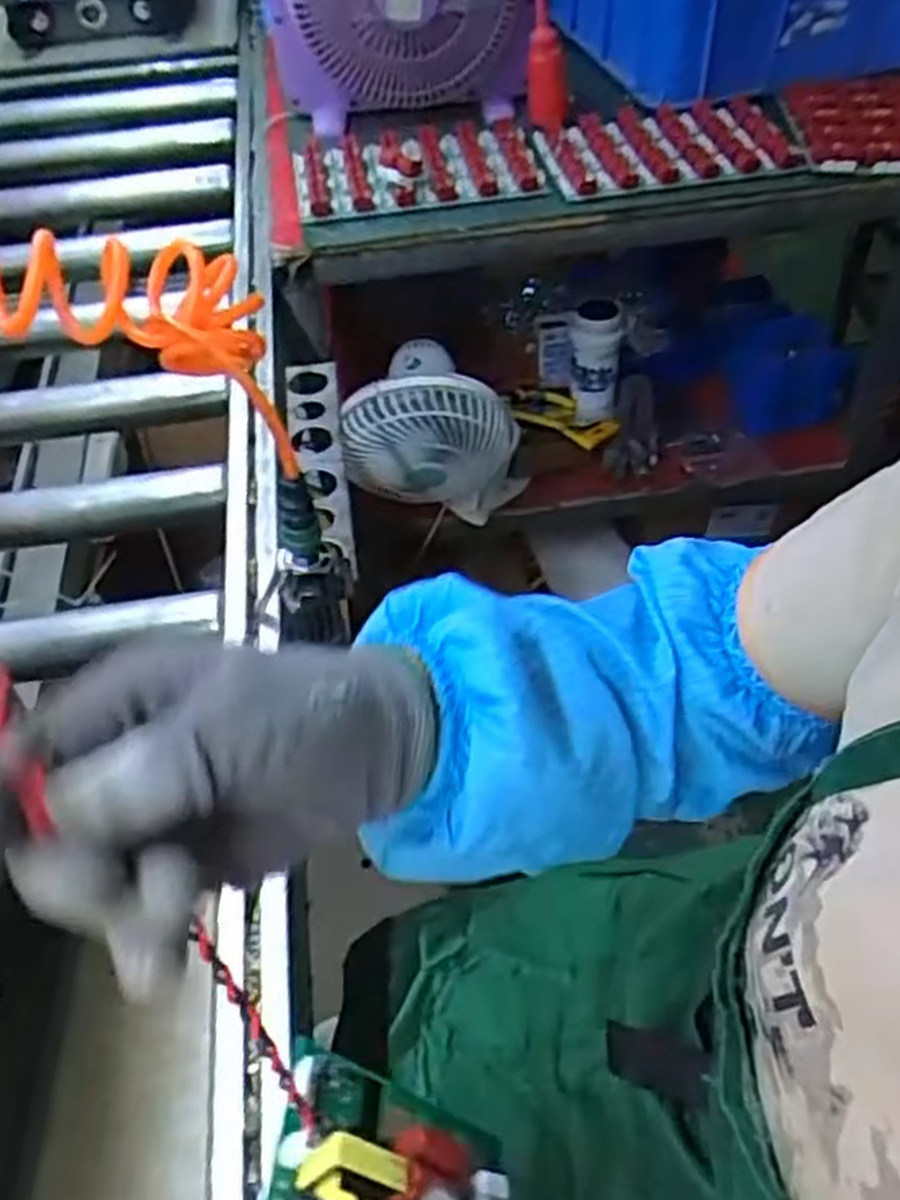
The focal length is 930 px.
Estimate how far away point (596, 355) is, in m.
1.311
